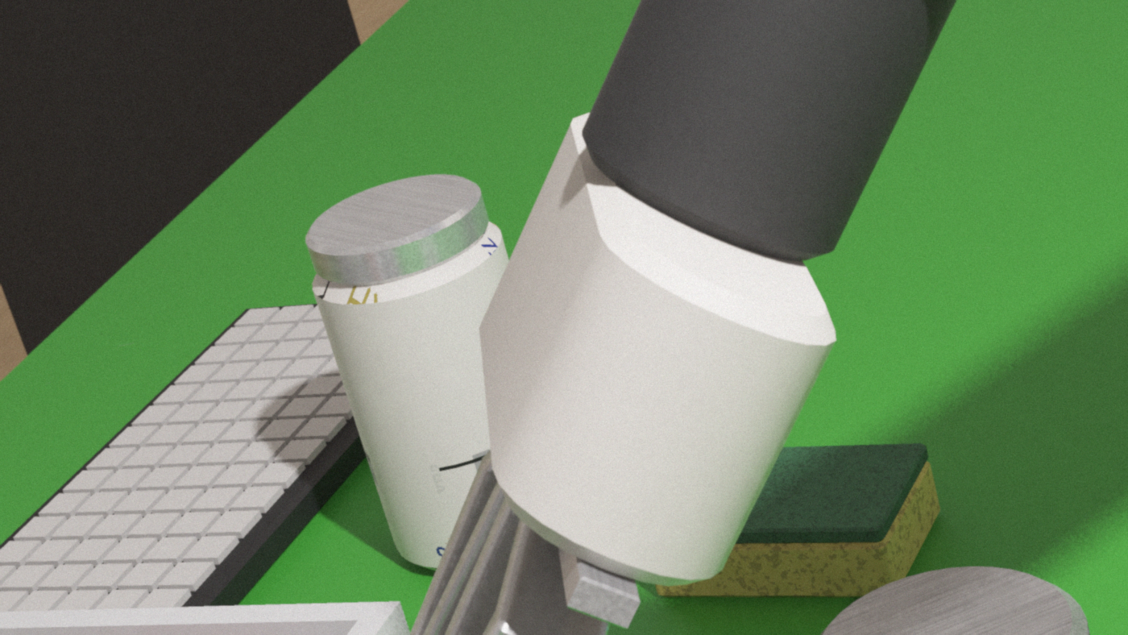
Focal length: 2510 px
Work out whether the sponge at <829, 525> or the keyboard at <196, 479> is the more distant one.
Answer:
The keyboard lies farther out.
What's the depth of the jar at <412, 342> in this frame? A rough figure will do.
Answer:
That's 893 mm.
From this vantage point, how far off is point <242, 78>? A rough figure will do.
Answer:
About 2725 mm from the camera.
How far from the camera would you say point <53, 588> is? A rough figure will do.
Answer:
It's 978 mm away.
